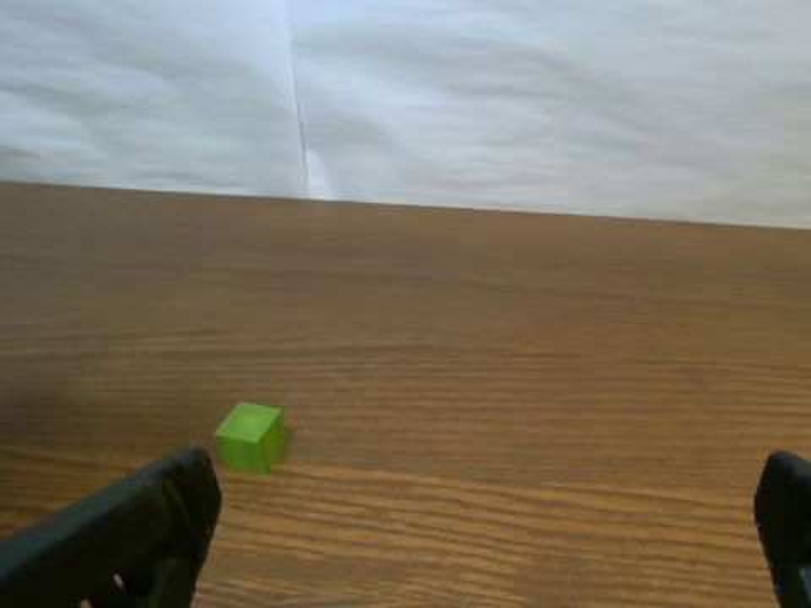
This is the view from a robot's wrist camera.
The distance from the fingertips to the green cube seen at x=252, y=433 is 24.2 cm.
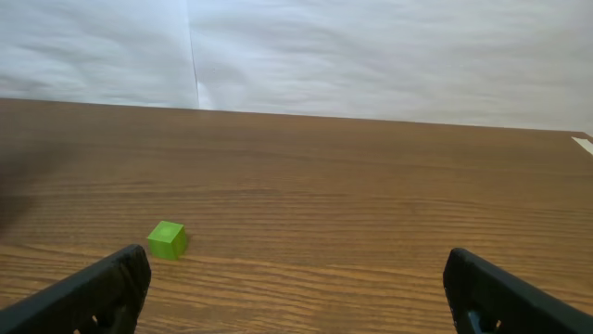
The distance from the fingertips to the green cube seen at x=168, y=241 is 23.8 cm.
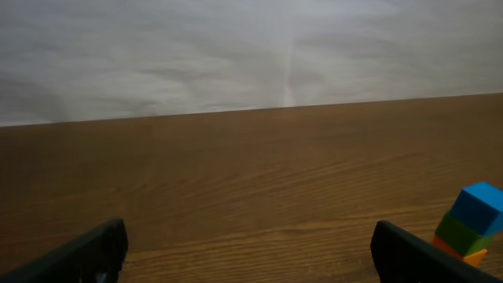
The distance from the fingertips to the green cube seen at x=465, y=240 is 22.2 cm.
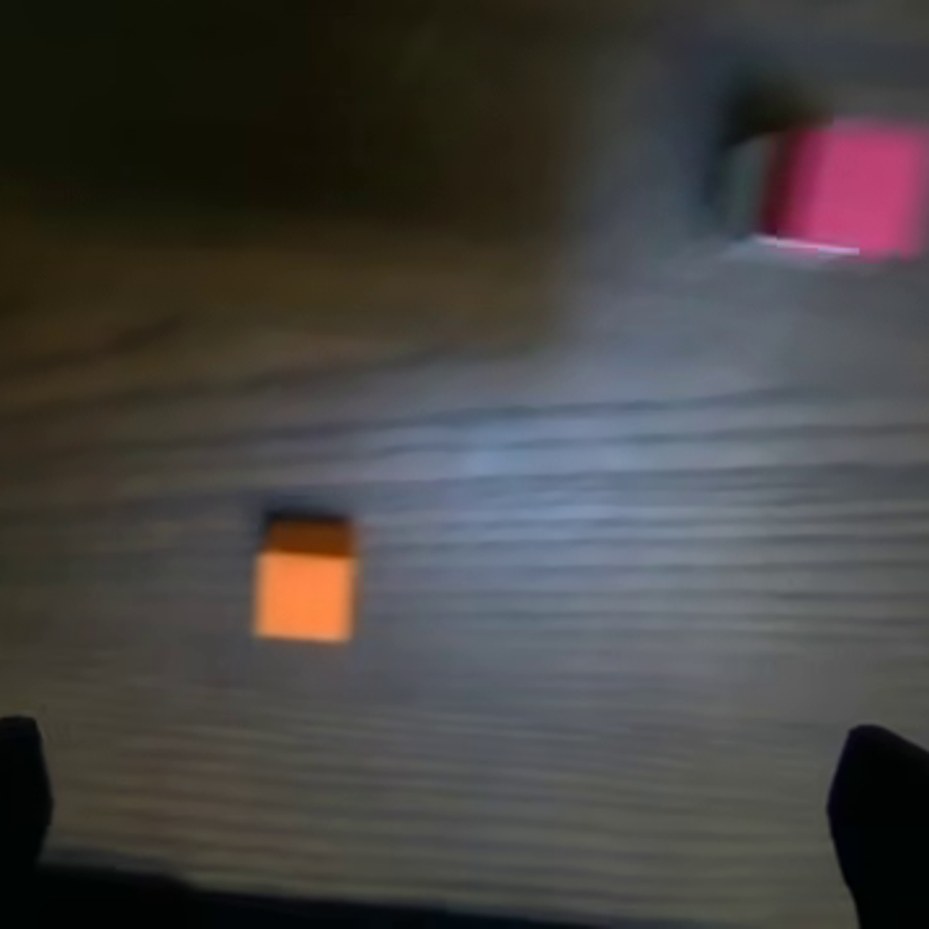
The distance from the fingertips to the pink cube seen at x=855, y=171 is 15.7 cm.
